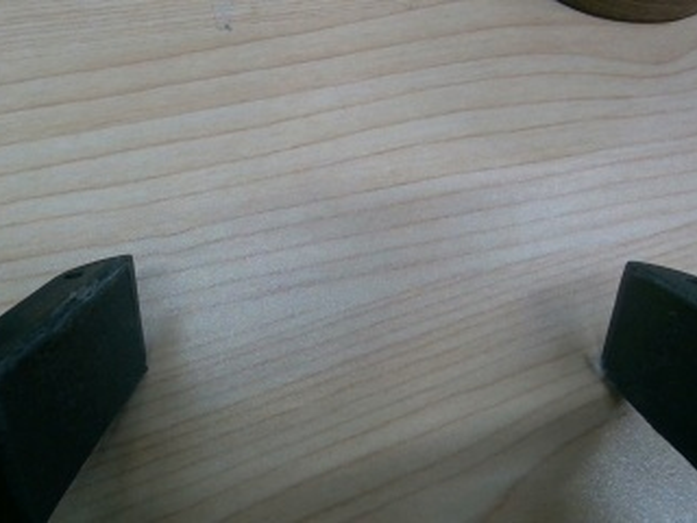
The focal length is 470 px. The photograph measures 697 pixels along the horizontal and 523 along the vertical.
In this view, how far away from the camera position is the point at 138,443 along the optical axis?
0.292ft

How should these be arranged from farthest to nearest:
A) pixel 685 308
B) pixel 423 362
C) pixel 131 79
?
pixel 131 79, pixel 423 362, pixel 685 308

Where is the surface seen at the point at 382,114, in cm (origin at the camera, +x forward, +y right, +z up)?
(12.4, 0.9, 3.9)

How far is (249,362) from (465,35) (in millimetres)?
110

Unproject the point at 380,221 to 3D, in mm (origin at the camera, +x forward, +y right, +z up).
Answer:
(111, 7, 9)

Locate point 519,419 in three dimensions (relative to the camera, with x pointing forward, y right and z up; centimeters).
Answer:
(9.6, 3.4, -3.2)

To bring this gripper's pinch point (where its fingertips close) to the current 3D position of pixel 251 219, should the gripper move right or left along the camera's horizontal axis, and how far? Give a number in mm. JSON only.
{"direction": "left", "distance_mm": 28}

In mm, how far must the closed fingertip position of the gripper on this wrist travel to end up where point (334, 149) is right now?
36

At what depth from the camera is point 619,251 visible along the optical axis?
112 mm

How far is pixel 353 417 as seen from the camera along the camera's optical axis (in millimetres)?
94

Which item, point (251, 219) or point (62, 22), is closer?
point (251, 219)

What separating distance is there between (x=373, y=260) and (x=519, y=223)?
3.6 centimetres

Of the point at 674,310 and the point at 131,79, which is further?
the point at 131,79

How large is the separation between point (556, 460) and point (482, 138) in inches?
3.02

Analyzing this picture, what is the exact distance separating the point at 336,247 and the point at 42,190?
2.85 inches

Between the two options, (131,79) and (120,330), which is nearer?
(120,330)

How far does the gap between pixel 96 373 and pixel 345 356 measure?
0.05 meters

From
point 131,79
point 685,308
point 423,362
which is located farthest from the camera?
point 131,79

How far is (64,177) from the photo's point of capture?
112 millimetres

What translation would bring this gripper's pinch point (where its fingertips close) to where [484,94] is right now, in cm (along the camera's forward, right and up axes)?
(1.6, 3.1, 5.2)

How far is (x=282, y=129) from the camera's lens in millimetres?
121

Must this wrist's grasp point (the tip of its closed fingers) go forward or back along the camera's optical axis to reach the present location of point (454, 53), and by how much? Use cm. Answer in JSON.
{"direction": "forward", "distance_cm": 2.2}

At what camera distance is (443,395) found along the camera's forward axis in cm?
9.6

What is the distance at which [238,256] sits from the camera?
0.347 feet

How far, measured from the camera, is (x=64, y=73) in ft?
0.41

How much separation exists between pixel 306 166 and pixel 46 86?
0.247 feet

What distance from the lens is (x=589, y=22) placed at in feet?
0.47
